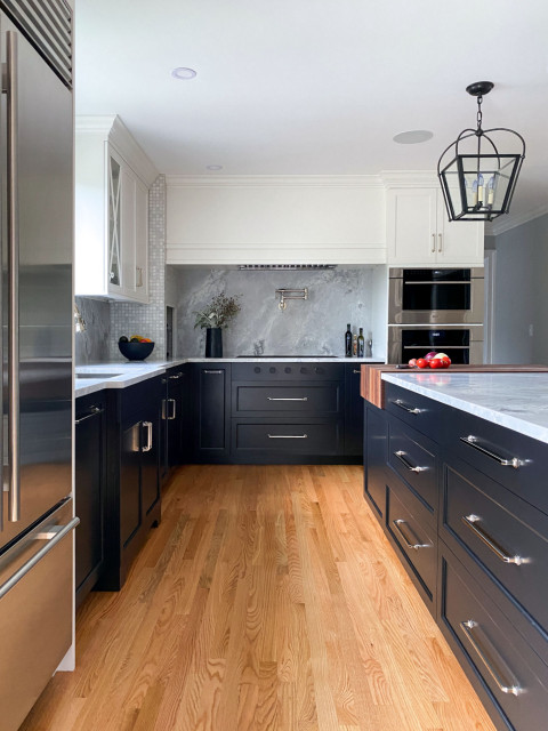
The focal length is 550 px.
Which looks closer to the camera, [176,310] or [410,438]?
[410,438]

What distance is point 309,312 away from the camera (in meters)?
5.16

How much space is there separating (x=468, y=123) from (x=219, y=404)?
2679 millimetres

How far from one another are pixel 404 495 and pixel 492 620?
0.98 m

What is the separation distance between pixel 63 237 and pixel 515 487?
4.36 ft

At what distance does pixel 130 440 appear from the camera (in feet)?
7.92

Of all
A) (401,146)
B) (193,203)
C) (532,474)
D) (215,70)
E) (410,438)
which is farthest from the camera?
(193,203)

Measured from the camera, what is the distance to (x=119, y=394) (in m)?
2.23

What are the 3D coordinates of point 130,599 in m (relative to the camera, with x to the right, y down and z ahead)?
(-0.57, 0.92, 2.19)

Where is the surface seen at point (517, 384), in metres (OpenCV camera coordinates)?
(0.93, 0.07, 2.12)

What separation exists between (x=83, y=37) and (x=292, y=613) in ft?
8.56

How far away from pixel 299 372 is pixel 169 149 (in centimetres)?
194

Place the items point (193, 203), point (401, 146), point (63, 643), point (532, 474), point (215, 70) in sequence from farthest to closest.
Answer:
1. point (193, 203)
2. point (401, 146)
3. point (215, 70)
4. point (63, 643)
5. point (532, 474)

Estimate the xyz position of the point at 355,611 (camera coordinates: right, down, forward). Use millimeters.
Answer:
(311, 938, 2113)

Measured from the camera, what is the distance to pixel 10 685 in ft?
4.11

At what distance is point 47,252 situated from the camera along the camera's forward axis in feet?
4.64

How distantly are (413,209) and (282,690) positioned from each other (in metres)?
3.79

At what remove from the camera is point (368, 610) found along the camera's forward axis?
2.12 meters

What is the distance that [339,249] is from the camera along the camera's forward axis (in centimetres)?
457

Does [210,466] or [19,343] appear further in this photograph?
[210,466]

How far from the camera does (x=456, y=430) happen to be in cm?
173

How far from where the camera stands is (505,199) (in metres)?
2.51

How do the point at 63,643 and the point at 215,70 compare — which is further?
the point at 215,70
